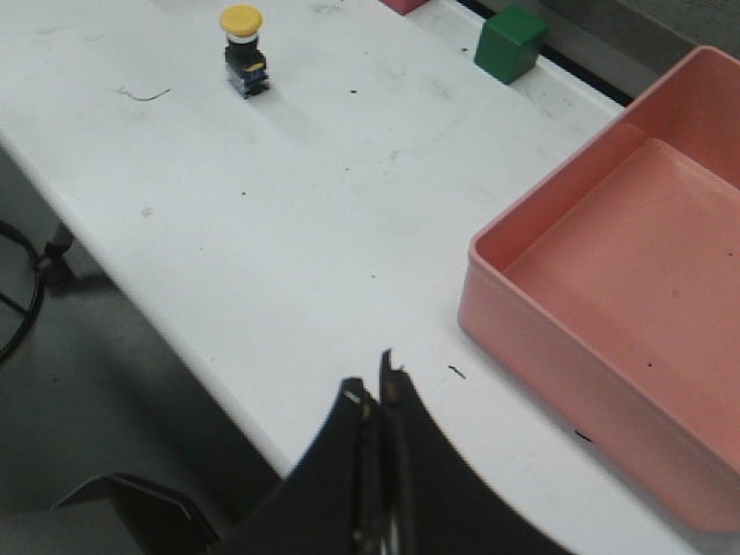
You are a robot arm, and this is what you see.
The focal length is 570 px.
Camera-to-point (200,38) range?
0.602 meters.
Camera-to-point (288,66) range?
0.590 meters.
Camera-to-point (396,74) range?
0.594 meters.
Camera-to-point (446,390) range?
0.418 meters.
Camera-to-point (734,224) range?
0.507 meters.
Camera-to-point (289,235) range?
0.480 meters.
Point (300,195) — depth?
0.503 meters.
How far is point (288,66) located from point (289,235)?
0.212 meters.
